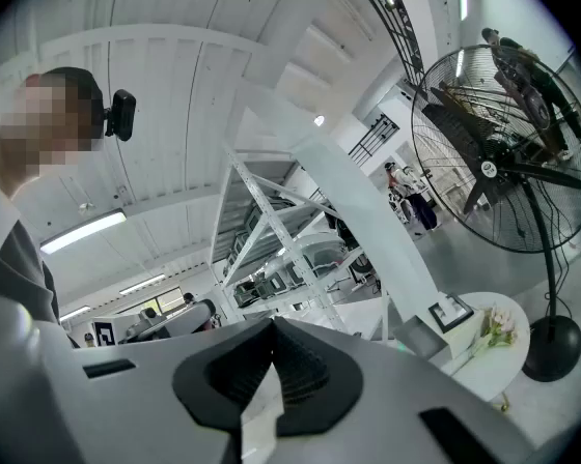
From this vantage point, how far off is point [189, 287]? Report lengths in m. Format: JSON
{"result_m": 4.06}

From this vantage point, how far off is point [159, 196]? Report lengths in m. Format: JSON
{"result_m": 1.75}

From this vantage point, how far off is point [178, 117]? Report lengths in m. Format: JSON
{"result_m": 1.15}

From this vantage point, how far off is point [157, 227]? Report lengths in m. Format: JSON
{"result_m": 2.17}

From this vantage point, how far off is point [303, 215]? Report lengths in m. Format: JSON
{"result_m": 1.19}

